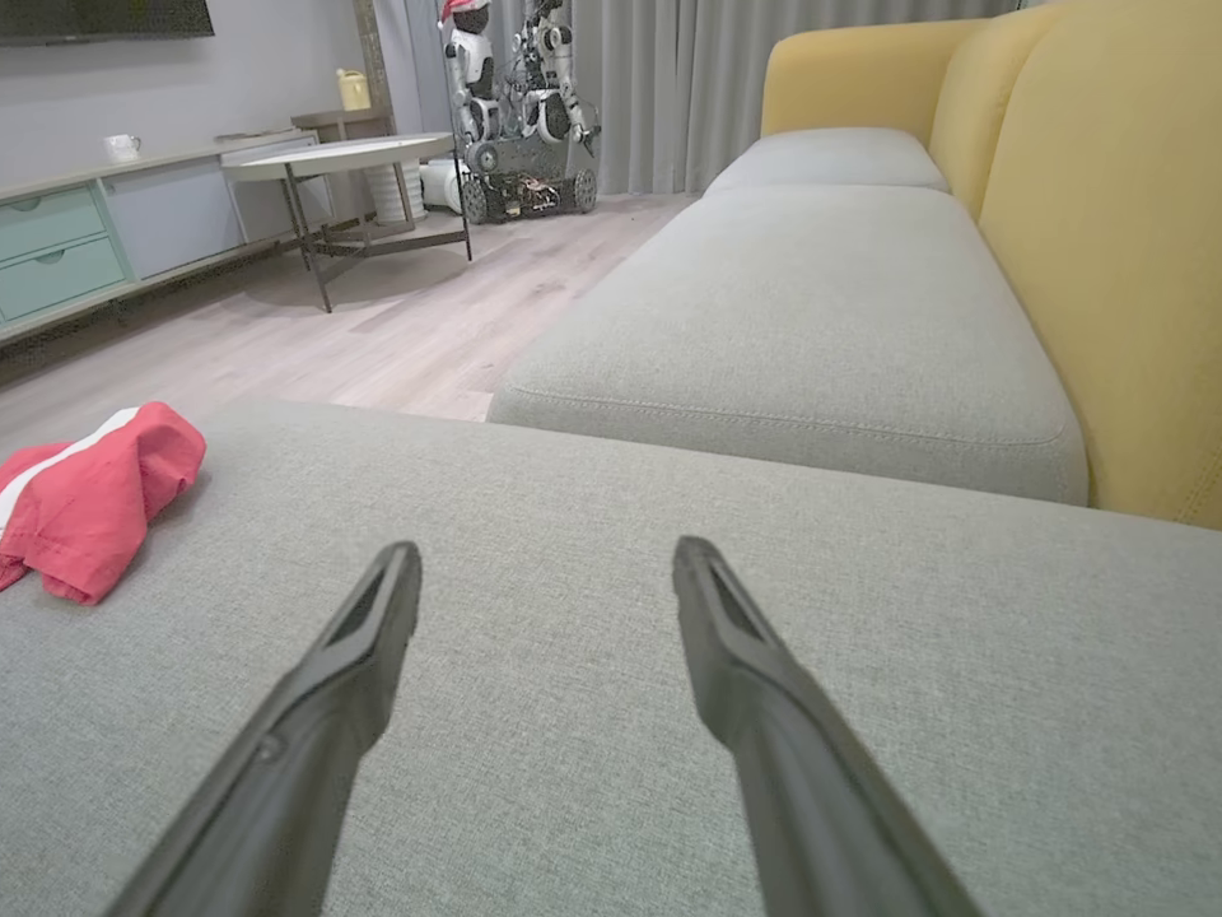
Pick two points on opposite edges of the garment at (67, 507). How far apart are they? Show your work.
Real size ≈ 15.4 cm
Edge pixels: (9, 585), (147, 404)
Apparent size = sqrt((147 - 9)^2 + (585 - 404)^2) = 228 px
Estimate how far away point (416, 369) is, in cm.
163.9
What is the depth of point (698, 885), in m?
0.203
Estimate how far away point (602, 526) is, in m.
0.365
